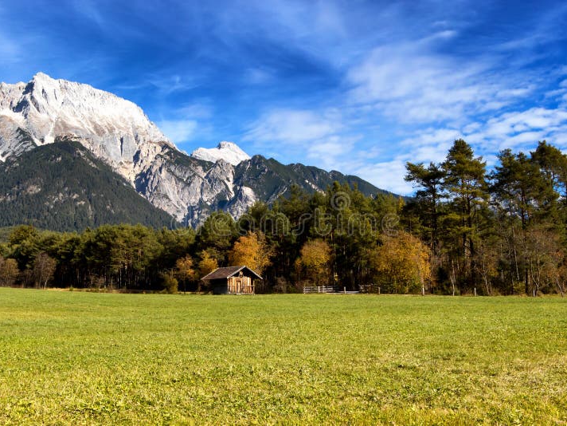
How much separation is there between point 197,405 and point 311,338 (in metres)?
8.82

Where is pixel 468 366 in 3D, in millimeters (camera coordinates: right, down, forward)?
(4649, 3849, 10088)

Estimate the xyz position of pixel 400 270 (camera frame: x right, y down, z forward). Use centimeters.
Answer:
(1751, 855, 6044)

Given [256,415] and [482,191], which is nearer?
[256,415]

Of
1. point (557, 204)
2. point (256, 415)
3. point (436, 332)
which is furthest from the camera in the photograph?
point (557, 204)

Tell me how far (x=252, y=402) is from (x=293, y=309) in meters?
23.5

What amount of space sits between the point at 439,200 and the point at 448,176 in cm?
392

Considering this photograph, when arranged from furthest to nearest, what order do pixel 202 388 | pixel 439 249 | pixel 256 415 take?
pixel 439 249
pixel 202 388
pixel 256 415

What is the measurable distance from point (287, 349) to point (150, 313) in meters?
19.2

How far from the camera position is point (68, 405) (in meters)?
7.77

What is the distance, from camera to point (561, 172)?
50.3m

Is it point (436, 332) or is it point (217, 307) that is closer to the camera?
point (436, 332)

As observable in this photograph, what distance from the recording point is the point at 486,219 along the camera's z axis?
54662mm

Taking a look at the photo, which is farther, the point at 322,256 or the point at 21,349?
the point at 322,256

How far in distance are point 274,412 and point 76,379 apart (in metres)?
5.52

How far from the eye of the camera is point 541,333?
1466 cm

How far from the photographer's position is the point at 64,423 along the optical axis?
22.6ft

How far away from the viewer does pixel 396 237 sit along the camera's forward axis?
6350cm

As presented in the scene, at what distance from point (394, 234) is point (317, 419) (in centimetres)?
6348

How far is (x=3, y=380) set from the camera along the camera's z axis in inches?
384

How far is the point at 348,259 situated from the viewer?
73482 millimetres

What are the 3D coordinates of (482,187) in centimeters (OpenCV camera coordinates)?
(2624, -340, 5303)

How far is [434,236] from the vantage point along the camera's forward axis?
60627mm
